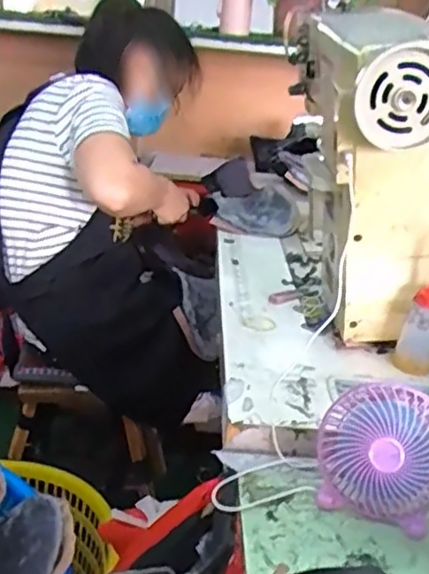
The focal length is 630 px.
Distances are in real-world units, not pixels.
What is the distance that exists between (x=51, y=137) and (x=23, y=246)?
201 mm

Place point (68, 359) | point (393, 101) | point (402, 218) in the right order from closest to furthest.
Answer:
1. point (393, 101)
2. point (402, 218)
3. point (68, 359)

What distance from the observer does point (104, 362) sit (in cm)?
125.3

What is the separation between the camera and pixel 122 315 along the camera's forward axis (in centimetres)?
124.0

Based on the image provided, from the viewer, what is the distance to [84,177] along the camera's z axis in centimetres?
111.9

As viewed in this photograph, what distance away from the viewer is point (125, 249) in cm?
129.9

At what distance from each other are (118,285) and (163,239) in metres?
0.233

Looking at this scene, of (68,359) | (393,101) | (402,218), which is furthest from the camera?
(68,359)

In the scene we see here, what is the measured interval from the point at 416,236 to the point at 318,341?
195 mm

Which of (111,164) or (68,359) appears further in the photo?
(68,359)

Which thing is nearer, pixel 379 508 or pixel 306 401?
pixel 379 508

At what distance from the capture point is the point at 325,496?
64.1 cm

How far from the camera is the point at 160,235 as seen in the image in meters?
1.423

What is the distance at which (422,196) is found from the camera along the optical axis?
787 millimetres

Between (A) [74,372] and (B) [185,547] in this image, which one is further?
(A) [74,372]

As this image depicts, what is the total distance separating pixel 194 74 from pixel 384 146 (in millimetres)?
743

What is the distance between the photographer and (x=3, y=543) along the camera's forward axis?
0.751 m

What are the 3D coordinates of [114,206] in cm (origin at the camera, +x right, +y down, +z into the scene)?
(-15.8, -12.7, 100.4)

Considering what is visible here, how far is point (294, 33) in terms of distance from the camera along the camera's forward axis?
48.23 inches

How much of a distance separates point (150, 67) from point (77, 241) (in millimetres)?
380

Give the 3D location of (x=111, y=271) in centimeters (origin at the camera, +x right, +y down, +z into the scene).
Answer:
(-19.9, -3.0, 122.7)

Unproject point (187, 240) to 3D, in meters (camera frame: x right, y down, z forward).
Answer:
(-0.061, -0.107, 1.459)

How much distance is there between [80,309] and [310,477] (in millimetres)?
663
